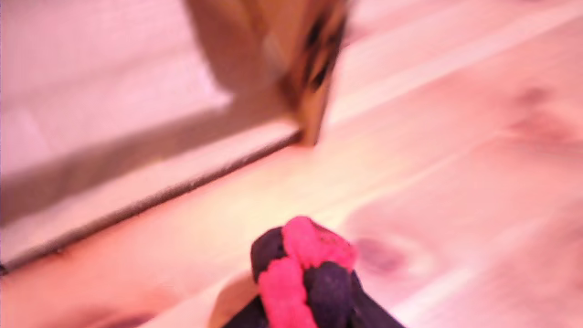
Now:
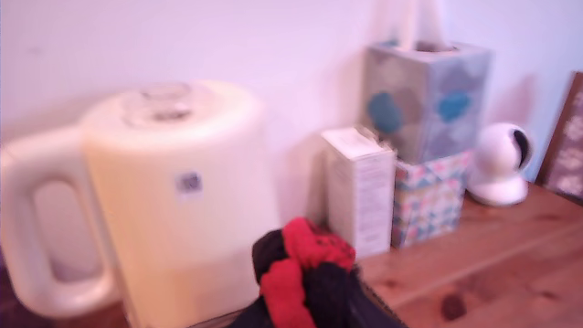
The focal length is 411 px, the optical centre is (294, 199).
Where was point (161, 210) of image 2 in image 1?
out of view
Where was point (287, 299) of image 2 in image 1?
moved
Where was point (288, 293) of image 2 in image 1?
moved
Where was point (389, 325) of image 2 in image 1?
on the gripper
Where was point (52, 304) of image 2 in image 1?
out of view
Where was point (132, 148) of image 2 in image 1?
out of view
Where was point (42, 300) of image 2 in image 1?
out of view
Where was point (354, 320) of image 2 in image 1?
on the gripper
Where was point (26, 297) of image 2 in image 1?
out of view
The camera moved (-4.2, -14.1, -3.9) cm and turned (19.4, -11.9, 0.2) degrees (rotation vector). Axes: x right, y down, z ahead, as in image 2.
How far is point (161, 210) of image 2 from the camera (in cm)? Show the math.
Match in image 1: out of view, so can't triangulate
Estimated depth: about 28.6 cm
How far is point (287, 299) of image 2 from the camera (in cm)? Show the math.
Match in image 1: it moved, so can't triangulate
Estimated depth: about 9.8 cm
